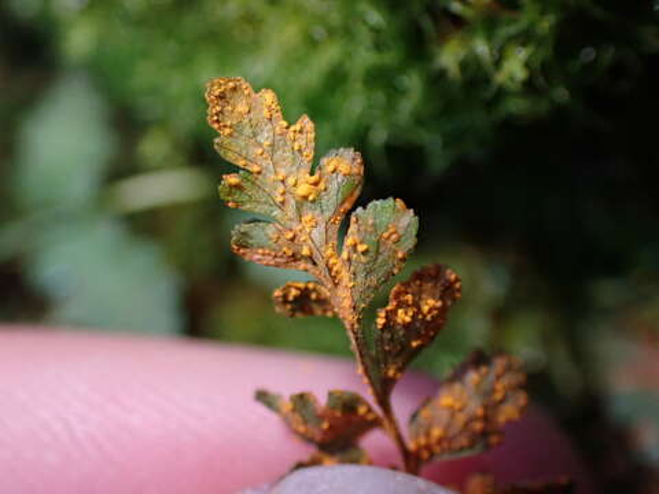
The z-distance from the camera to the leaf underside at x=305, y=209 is 7 centimetres.
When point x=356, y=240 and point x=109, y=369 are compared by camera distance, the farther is point x=109, y=369.
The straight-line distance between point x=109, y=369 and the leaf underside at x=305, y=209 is 4 centimetres.
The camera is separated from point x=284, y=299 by 7 centimetres.
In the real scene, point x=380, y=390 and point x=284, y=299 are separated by 1 centimetre, point to point.
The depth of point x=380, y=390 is 8 centimetres.
